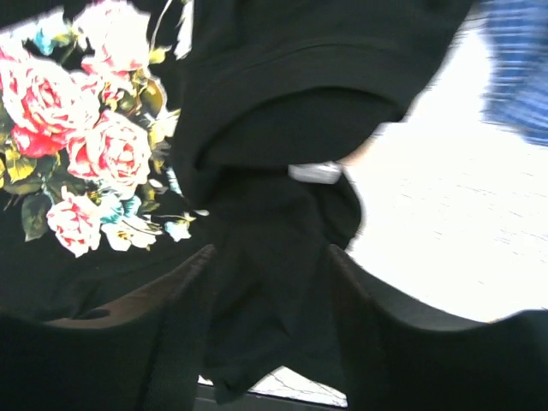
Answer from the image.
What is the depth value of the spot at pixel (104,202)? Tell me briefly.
That's 11.1 in.

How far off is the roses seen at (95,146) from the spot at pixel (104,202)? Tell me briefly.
Just about 1.8 in.

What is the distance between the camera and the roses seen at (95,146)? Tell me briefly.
The roses seen at (95,146) sits about 10.6 in away.

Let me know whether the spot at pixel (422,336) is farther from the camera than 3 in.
No

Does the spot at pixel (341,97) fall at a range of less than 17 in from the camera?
Yes

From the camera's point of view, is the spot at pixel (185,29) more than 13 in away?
No

